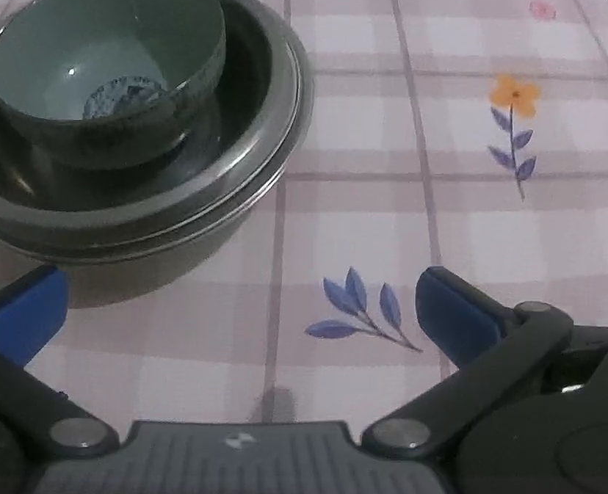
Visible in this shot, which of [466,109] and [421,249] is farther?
[466,109]

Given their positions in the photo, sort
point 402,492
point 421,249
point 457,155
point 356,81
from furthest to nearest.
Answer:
point 356,81, point 457,155, point 421,249, point 402,492

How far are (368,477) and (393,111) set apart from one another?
0.858 ft

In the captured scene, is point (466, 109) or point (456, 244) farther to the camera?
point (466, 109)

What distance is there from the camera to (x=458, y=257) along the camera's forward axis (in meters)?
0.250

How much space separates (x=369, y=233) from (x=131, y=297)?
0.371 feet

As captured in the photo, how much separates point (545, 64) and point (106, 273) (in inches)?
11.26

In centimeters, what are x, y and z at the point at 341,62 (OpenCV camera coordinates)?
(2.3, -10.9, 31.3)

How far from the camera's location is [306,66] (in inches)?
10.06

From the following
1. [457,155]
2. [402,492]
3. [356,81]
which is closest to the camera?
[402,492]

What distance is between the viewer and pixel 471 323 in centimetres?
10.9

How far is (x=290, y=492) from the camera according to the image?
53 mm

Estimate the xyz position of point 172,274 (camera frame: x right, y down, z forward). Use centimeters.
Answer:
(-5.9, 1.3, 24.5)

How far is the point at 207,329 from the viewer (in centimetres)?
23.3

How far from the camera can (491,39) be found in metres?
0.325

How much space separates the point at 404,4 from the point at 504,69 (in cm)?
8.6

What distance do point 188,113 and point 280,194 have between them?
0.069 m

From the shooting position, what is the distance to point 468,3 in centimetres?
34.4

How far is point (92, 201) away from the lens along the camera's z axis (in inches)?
9.48

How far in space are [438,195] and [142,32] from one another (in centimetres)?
17.9

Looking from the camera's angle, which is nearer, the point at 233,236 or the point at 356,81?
the point at 233,236

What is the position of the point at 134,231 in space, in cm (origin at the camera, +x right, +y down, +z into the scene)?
(-6.3, -0.5, 19.9)

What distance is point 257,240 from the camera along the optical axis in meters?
0.255
